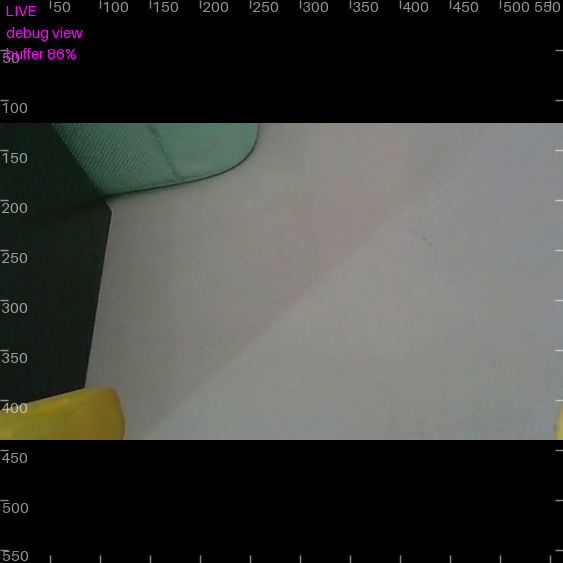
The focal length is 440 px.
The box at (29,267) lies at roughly 6.9 in from the camera.
